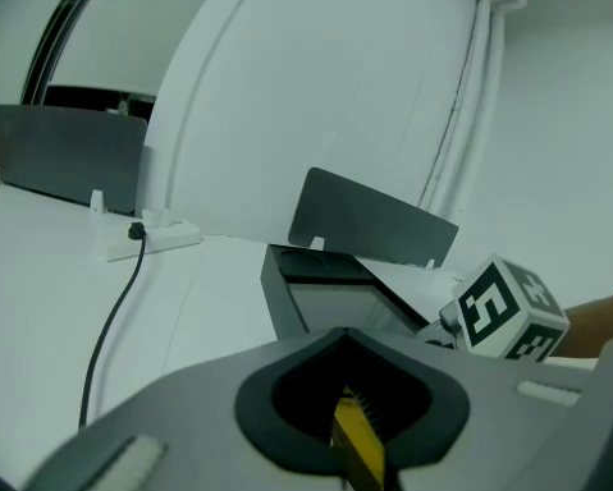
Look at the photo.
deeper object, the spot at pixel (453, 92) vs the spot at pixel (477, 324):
spot at pixel (453, 92)
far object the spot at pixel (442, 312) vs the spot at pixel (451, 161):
spot at pixel (451, 161)
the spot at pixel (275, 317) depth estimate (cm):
28
